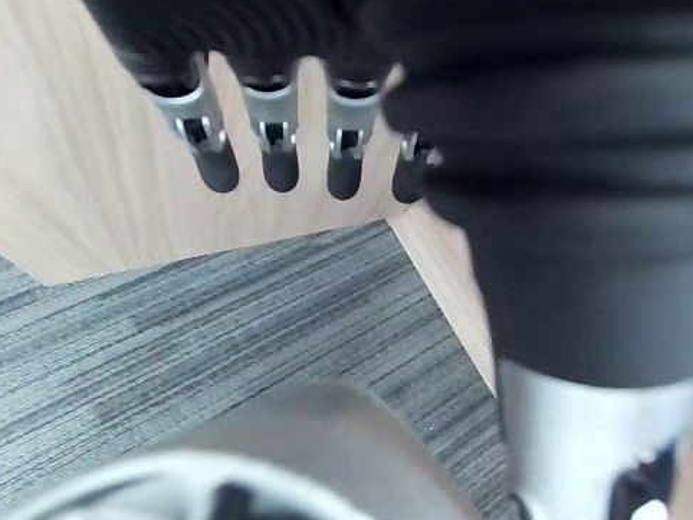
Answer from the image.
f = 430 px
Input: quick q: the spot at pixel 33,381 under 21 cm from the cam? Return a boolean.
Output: False
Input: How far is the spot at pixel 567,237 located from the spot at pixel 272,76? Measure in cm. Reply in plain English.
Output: Roughly 8.0 cm.
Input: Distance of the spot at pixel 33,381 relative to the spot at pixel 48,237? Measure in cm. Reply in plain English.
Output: Looks like 23.1 cm.
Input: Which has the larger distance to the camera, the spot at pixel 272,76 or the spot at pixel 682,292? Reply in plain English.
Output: Looks like the spot at pixel 272,76.
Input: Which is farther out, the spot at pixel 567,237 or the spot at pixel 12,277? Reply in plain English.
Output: Looks like the spot at pixel 12,277.
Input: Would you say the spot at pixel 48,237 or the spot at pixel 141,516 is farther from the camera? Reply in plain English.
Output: The farther one is the spot at pixel 48,237.
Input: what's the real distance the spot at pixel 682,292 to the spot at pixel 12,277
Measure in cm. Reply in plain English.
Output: Roughly 62.0 cm.
